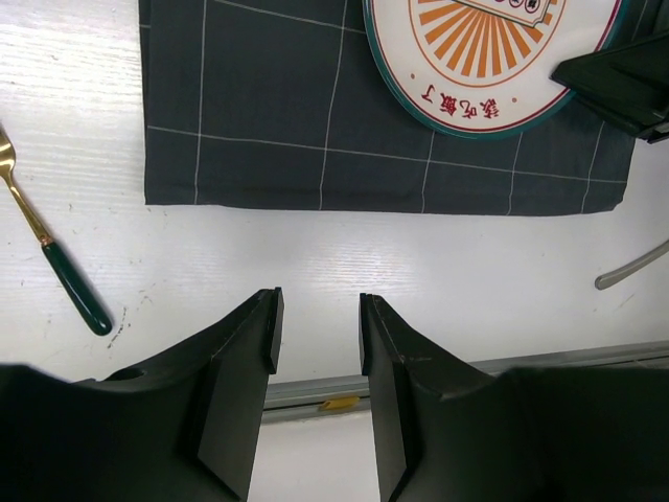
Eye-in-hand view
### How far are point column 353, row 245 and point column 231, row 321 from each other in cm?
Estimated: 27.1 centimetres.

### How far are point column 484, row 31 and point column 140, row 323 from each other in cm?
Estimated: 35.1 centimetres.

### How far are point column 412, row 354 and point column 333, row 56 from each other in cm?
Estimated: 27.8 centimetres.

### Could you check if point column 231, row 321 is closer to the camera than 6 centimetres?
no

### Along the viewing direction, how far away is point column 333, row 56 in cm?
Point column 333, row 56 sits about 30.8 centimetres away.

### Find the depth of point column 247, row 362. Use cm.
It's about 10.8 centimetres away.

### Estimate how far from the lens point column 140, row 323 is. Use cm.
Around 33.8 centimetres.

